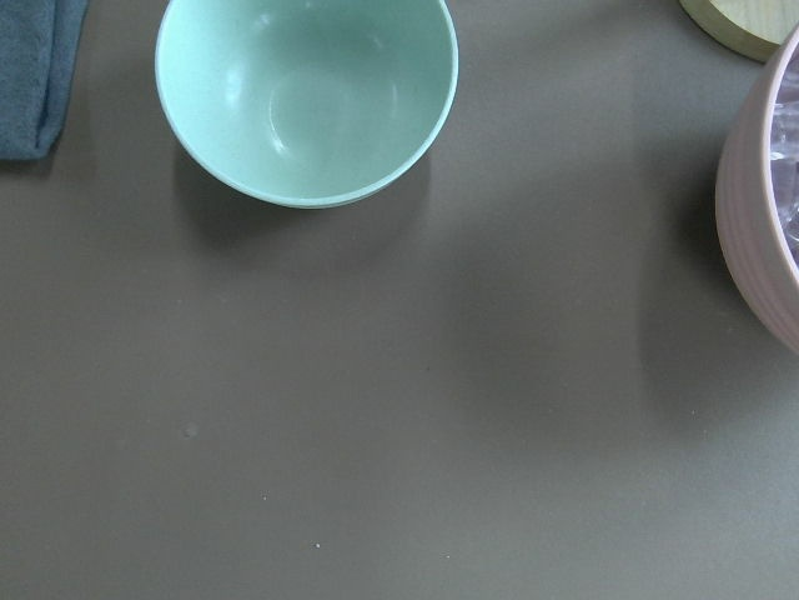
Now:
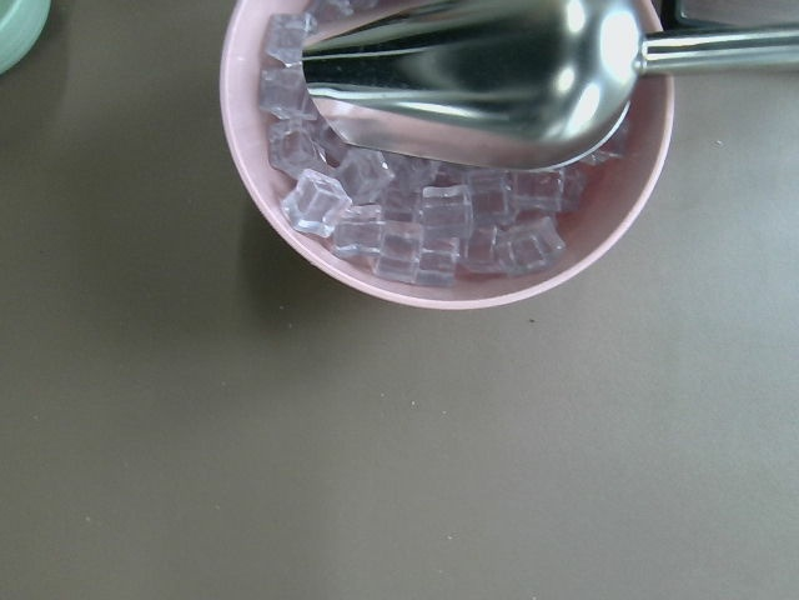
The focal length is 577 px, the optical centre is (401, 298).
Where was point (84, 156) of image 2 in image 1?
[457, 255]
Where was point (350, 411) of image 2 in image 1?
[774, 518]
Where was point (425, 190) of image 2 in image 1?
out of view
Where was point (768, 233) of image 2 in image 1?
out of view
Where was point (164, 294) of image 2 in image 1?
[560, 400]
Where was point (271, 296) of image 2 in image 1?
[674, 395]
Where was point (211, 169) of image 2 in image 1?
[593, 258]
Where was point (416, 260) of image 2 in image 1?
out of view
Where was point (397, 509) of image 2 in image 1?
out of view
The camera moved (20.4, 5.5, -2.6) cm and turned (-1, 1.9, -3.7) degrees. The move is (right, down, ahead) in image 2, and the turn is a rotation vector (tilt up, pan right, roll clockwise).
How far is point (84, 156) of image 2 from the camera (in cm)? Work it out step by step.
In image 1: (457, 255)
Lens distortion: small
Without the rotation = (457, 255) rotated by (1, -1.9, 3.7) degrees = (441, 248)
Shift in x = 441 − 84 = 357 px
Pixels from centre = 441 − 401 = 40 px
Depth = (focal length × move right − pixels from centre × move ahead) / shift = (577 × 20.4 − 40 × (-2.6)) / 357 = (11770.8 − (-104)) / 357 = 11874.8 / 357 = 33.3 cm
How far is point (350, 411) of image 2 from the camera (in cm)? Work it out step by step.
In image 1: (774, 518)
Lens distortion: small
Without the rotation = (774, 518) rotated by (1, -1.9, 3.7) degrees = (731, 525)
Shift in x = 731 − 350 = 381 px
Pixels from centre = 731 − 401 = 330 px
Depth = (focal length × move right − pixels from centre × move ahead) / shift = (577 × 20.4 − 330 × (-2.6)) / 381 = (11770.8 − (-858)) / 381 = 12628.8 / 381 = 33.1 cm
